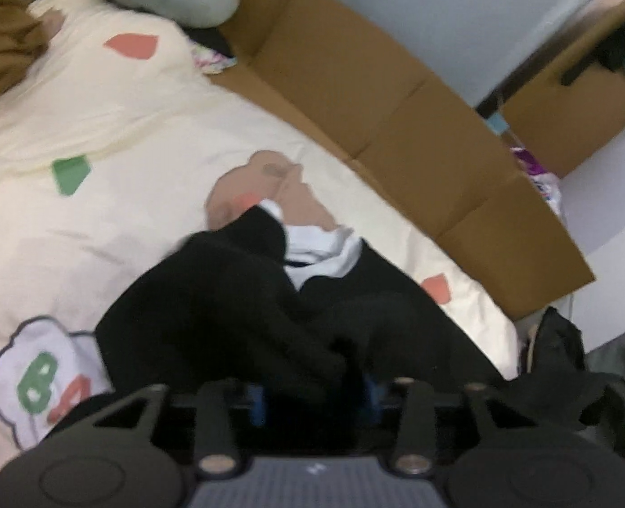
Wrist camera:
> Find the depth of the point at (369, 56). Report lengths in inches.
Approximately 19.2 inches.
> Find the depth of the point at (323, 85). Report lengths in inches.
Approximately 21.7 inches.
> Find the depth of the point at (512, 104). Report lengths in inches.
Approximately 25.3 inches.
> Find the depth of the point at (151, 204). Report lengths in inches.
Approximately 10.9 inches.
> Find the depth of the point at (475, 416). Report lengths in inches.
Approximately 2.8 inches.
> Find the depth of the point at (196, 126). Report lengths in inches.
Approximately 14.2 inches.
